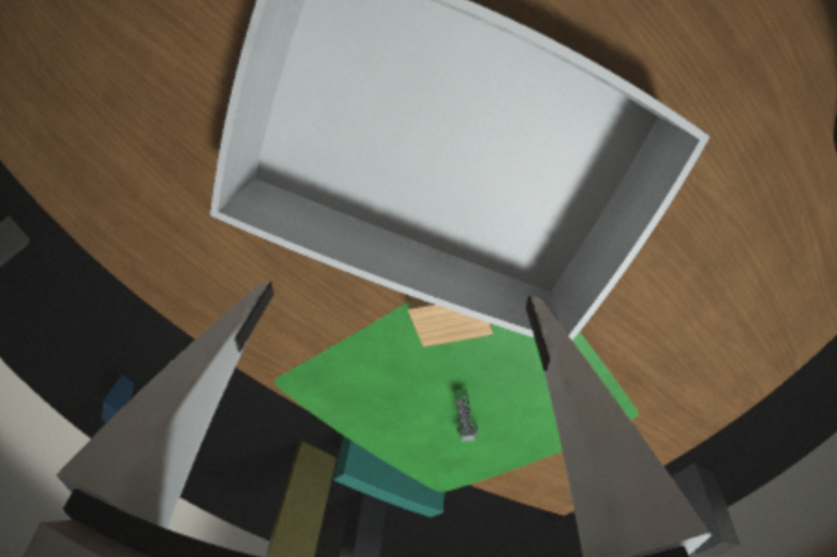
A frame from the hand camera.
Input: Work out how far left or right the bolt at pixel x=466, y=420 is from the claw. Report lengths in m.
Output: It comes to 0.04 m right.
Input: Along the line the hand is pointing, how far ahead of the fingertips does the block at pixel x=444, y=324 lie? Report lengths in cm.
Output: 19 cm forward.
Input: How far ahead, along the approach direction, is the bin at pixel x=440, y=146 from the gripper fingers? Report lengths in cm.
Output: 21 cm forward.
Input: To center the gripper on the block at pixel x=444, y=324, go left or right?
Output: The block at pixel x=444, y=324? right.
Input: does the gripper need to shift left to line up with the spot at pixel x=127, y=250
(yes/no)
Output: Yes
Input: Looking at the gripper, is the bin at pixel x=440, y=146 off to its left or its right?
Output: My answer: right.
